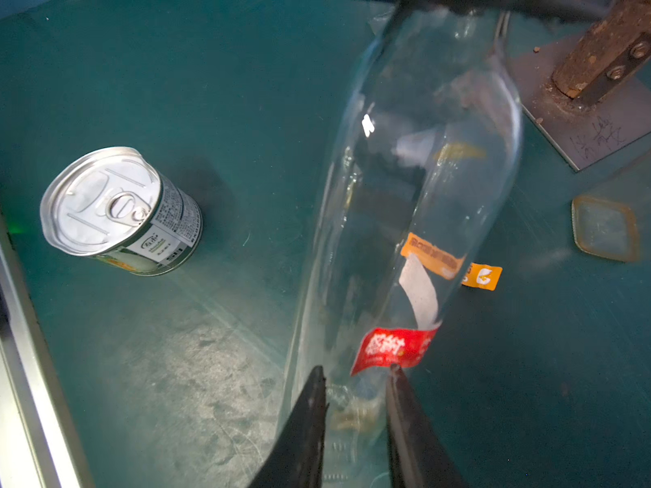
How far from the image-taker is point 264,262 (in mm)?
249

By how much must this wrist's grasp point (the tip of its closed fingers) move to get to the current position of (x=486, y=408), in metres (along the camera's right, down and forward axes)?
(0.112, 0.069, 0.104)

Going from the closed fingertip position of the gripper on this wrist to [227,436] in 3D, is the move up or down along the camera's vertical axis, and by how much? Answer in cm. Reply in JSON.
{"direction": "down", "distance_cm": 8.3}

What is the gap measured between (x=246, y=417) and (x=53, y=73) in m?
0.418

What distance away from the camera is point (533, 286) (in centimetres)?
22.4

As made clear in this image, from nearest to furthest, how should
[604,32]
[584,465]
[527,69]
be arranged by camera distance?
1. [584,465]
2. [604,32]
3. [527,69]

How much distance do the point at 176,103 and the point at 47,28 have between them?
22.1cm

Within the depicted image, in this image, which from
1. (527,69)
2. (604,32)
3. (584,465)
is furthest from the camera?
(527,69)

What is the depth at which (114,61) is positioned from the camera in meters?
0.342

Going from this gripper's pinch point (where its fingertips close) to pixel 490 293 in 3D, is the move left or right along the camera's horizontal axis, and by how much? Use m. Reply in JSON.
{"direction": "right", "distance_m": 0.133}

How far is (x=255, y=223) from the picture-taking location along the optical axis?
10.30 inches

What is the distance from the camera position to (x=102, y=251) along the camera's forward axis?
0.196m

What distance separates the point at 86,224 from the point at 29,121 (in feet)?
0.720

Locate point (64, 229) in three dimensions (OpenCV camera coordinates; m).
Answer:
(-0.176, -0.009, 0.204)

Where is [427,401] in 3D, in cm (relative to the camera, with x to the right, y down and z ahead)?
(7.8, 11.1, 20.6)

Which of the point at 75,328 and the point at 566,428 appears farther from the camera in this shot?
the point at 75,328

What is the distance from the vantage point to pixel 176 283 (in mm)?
249

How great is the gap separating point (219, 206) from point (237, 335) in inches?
4.45

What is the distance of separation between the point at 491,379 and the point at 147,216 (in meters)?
0.277

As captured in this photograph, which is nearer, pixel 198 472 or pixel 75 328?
pixel 198 472

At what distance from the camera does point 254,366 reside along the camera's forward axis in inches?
8.82

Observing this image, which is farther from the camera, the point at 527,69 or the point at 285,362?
the point at 527,69

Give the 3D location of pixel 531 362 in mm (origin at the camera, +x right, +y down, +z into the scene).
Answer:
(164, 87, 207)

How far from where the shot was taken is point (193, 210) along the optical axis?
0.251 m

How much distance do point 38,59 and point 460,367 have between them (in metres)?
0.554

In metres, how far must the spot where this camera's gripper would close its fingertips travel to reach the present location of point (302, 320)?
0.137

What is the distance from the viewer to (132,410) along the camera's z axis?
0.728ft
